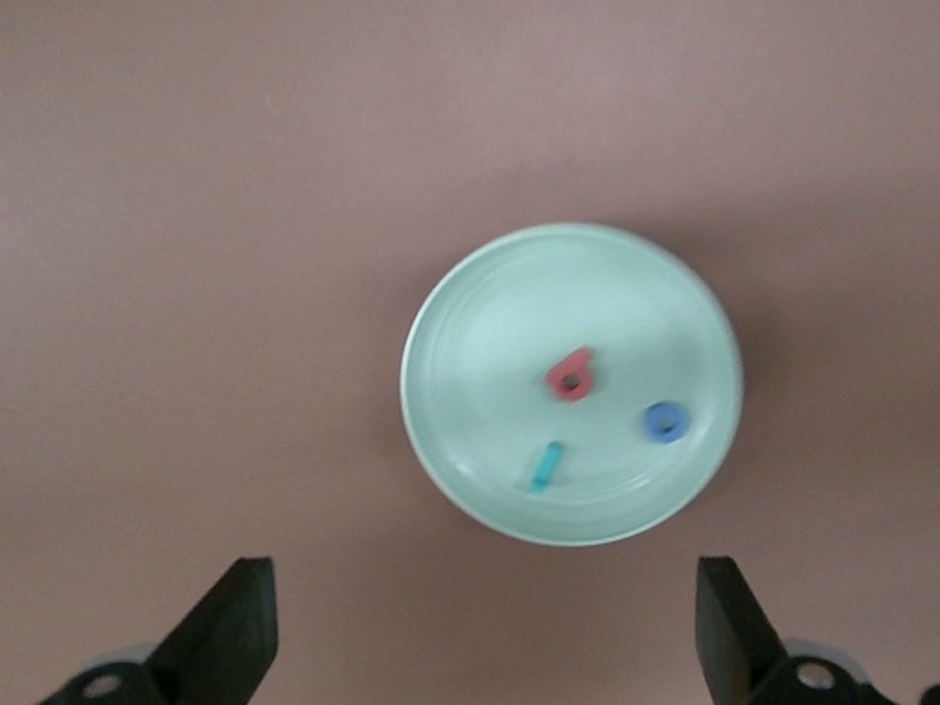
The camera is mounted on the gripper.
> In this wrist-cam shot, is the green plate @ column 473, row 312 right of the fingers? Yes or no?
no
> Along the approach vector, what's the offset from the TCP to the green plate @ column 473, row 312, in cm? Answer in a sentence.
Along the tool axis, the green plate @ column 473, row 312 sits beyond the tool tip by 26.7 centimeters.
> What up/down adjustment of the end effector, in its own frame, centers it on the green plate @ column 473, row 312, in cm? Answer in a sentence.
The up/down move of the end effector in its own frame that lines it up with the green plate @ column 473, row 312 is 3.3 centimeters up.
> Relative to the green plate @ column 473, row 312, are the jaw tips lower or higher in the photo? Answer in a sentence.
The jaw tips are lower in the photo.
